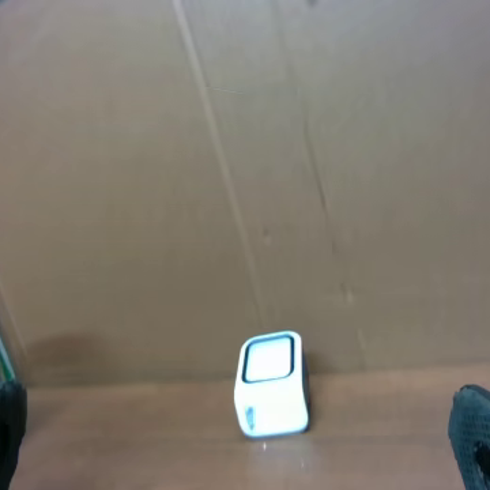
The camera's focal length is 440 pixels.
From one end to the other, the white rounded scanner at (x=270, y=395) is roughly 140 mm.
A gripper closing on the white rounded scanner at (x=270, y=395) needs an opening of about 92 mm.
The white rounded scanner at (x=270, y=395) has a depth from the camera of 550 mm.
